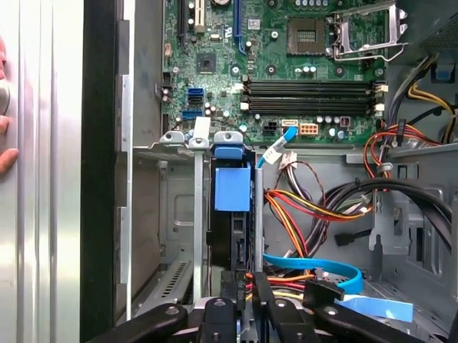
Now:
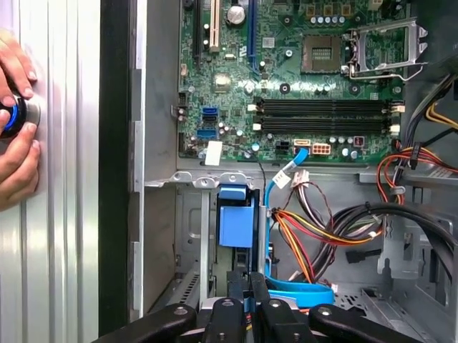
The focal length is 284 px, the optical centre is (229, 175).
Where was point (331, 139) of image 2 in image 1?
[319, 119]
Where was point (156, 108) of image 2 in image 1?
[140, 83]
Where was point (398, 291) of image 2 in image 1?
[388, 270]
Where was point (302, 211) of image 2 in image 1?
[292, 191]
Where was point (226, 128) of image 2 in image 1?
[212, 108]
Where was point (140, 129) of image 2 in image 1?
[128, 84]
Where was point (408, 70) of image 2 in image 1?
[390, 51]
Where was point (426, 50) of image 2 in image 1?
[407, 31]
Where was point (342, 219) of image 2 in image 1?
[333, 196]
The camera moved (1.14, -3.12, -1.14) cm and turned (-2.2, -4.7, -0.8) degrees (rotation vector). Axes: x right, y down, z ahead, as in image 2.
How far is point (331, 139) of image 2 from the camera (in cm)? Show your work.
In image 1: (319, 119)
Lens distortion: small
Corrected for the turn = (319, 119) rotated by (2.2, 4.7, 0.8) degrees = (347, 107)
Shift in y = 107 − 139 = -32 px
Pixels from centre = 107 − 175 = -68 px
Depth = (focal length × move down − pixels from centre × move ahead) ÷ shift = (284 × (-3.12) − (-68) × (-1.14)) ÷ (-32) = (-886.08 − 77.52) ÷ (-32) = -963.6 ÷ (-32) = 30.1 cm
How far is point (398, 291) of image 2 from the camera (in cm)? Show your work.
In image 1: (388, 270)
Lens distortion: small
Corrected for the turn = (388, 270) rotated by (2.2, 4.7, 0.8) degrees = (417, 265)
Shift in y = 265 − 291 = -26 px
Pixels from centre = 265 − 175 = 90 px
Depth = (focal length × move down − pixels from centre × move ahead) ÷ shift = (284 × (-3.12) − 90 × (-1.14)) ÷ (-26) = (-886.08 − (-102.6)) ÷ (-26) = -783.48 ÷ (-26) = 30.1 cm
